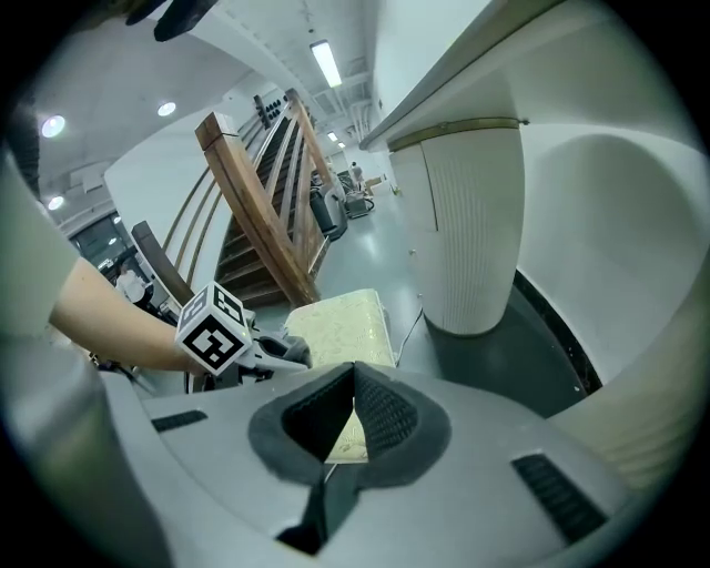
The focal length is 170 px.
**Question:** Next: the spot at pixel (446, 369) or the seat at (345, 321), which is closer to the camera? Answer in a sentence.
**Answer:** In the comparison between the spot at pixel (446, 369) and the seat at (345, 321), the closer to the camera is the seat at (345, 321).

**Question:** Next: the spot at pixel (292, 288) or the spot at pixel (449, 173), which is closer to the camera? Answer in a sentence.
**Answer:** In the comparison between the spot at pixel (292, 288) and the spot at pixel (449, 173), the closer to the camera is the spot at pixel (449, 173).

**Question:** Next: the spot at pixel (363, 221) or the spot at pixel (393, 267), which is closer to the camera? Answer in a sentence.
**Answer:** In the comparison between the spot at pixel (363, 221) and the spot at pixel (393, 267), the closer to the camera is the spot at pixel (393, 267).

